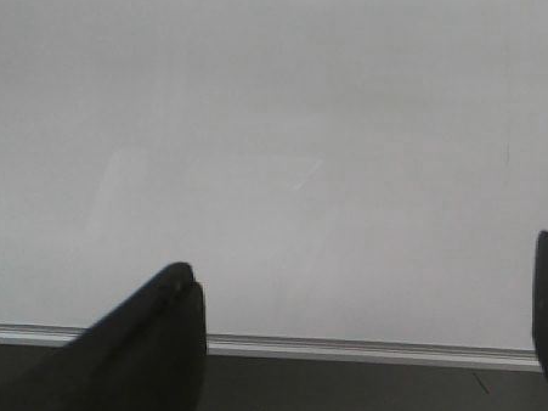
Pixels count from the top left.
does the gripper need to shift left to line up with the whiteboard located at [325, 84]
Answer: Yes.
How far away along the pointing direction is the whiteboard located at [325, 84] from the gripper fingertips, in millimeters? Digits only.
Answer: 218
